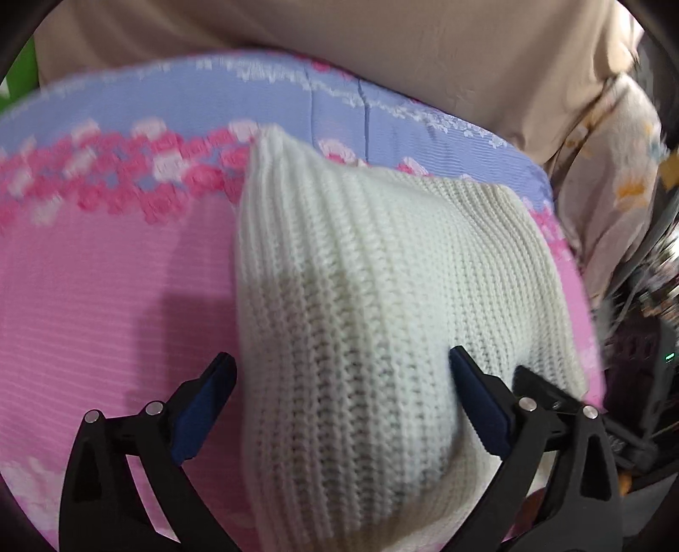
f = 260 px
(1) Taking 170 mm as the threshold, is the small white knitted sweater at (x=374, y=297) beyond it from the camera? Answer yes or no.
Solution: No
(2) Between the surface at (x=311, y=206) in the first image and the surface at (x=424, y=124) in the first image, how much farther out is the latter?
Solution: Approximately 226 mm
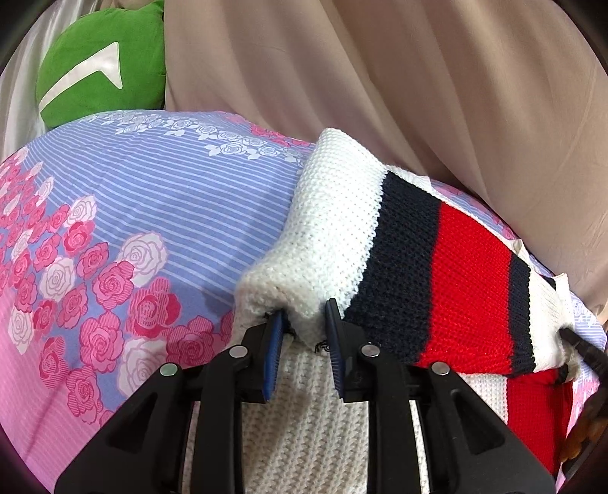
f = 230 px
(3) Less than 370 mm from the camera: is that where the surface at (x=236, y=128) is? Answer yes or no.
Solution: Yes
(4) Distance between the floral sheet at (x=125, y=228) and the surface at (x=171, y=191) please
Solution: Approximately 45 mm
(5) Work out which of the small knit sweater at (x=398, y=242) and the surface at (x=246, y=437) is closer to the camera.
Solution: The surface at (x=246, y=437)
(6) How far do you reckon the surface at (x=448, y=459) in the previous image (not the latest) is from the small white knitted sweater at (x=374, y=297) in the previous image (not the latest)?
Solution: Approximately 67 mm
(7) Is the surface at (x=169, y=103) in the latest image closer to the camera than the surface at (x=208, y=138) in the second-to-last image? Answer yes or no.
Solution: No
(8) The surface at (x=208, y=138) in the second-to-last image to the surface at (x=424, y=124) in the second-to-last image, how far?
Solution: Approximately 305 mm
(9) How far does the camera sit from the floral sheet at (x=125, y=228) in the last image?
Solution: Approximately 126 mm
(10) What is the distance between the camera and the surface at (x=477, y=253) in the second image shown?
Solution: Approximately 154 mm
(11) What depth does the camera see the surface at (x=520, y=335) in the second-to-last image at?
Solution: Approximately 123 mm
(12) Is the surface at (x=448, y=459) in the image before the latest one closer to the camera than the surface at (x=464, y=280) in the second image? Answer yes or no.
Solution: Yes
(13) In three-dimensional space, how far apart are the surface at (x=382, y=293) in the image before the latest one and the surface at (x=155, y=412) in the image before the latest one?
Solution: Approximately 86 mm
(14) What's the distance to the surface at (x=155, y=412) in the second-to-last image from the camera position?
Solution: Approximately 58 mm
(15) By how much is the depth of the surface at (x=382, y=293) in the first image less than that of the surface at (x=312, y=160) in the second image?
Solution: 67 mm
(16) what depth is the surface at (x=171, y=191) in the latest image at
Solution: Approximately 151 mm
